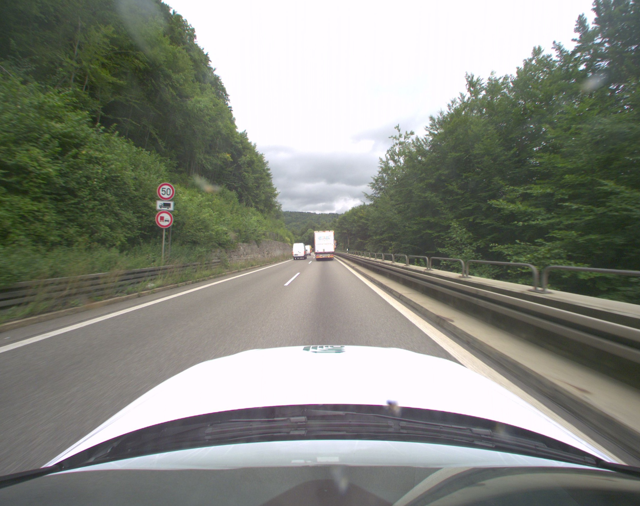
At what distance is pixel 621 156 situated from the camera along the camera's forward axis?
8.52 m

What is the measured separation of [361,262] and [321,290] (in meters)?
10.8

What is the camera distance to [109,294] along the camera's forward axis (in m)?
7.92

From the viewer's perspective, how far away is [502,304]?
417 cm

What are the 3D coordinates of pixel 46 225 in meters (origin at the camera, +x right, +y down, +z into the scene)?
(-8.32, -0.83, 7.78)

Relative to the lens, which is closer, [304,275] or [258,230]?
[304,275]

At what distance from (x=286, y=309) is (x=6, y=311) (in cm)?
579

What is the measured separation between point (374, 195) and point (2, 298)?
4245 cm

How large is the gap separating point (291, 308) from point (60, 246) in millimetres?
7678

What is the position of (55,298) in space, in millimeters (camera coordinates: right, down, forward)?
(-6173, 1049, 6008)

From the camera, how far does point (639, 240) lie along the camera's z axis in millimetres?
8356

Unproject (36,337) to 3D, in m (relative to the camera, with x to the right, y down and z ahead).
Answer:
(-5.12, 1.51, 4.66)

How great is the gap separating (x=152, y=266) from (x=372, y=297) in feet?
29.0

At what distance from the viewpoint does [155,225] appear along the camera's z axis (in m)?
12.2

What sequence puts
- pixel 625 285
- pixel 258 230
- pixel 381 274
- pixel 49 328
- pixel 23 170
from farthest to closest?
1. pixel 258 230
2. pixel 381 274
3. pixel 625 285
4. pixel 23 170
5. pixel 49 328

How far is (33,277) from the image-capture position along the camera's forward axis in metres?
6.02

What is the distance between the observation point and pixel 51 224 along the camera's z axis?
7.71 metres

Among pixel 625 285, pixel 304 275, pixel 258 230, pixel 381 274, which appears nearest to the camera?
pixel 625 285

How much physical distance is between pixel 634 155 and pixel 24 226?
20153 mm

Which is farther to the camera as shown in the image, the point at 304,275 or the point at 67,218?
the point at 304,275

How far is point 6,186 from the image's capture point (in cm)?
758

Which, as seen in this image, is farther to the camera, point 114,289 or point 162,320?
point 114,289

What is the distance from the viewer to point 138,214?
12.1 meters
